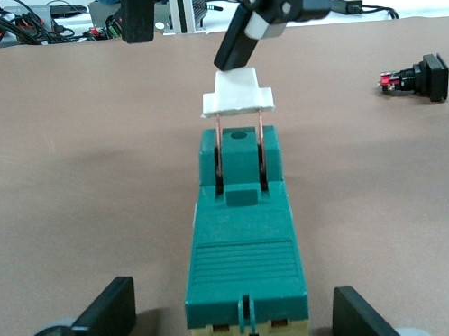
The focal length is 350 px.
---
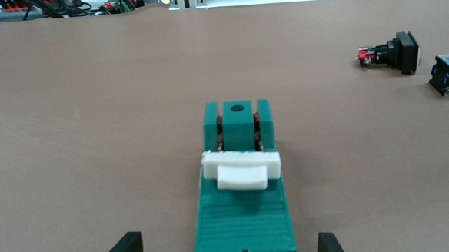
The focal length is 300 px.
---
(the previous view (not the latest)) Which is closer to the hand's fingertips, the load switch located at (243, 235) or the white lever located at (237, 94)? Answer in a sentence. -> Between the load switch located at (243, 235) and the white lever located at (237, 94), my fingertips are closest to the load switch.
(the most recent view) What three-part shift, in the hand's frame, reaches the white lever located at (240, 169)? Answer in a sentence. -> In the tool frame, the white lever located at (240, 169) is offset from the fingertips by 0.01 meters right, 0.05 meters up and 0.02 meters back.
